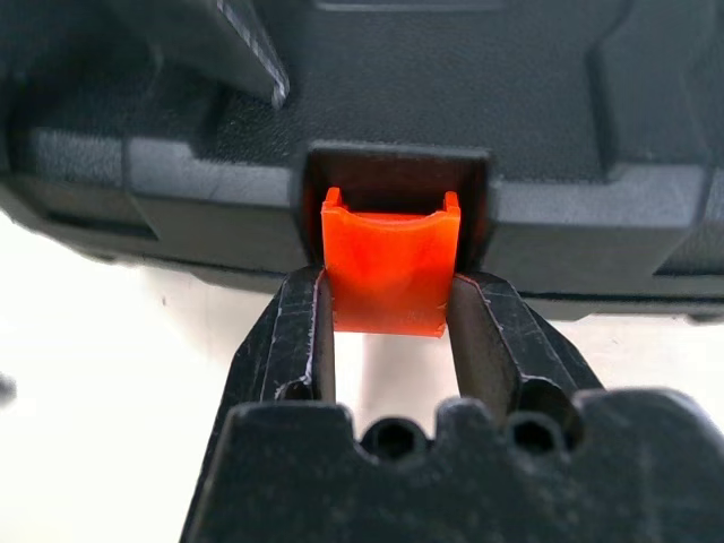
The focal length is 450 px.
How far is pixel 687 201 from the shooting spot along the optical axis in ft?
0.278

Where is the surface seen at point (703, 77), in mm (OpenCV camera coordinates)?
(74, -41, 95)

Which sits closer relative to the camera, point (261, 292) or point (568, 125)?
point (568, 125)

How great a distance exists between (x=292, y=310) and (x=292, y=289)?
10 millimetres

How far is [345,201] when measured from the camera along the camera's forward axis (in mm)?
105

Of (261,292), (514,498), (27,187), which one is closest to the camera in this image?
(514,498)

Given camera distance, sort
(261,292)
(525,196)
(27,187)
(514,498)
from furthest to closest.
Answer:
(261,292) → (27,187) → (525,196) → (514,498)

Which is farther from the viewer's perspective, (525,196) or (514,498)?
(525,196)

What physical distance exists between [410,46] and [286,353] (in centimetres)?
7.7

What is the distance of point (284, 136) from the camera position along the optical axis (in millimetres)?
93

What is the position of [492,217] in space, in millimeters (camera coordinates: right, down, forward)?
(26, -10, 85)

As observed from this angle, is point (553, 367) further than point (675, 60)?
No

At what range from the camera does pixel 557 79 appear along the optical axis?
0.097 metres

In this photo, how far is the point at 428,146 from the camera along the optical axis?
8.9cm

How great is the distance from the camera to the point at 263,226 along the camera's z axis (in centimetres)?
9.7

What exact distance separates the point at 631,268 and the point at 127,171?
4.39 inches

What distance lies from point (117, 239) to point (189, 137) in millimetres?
41

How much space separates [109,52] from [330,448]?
0.108m

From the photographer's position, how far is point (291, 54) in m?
0.105

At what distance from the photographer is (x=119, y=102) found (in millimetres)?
101

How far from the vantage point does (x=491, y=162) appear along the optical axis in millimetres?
87

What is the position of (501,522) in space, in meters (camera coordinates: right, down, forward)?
(0.015, 0.026, 0.045)
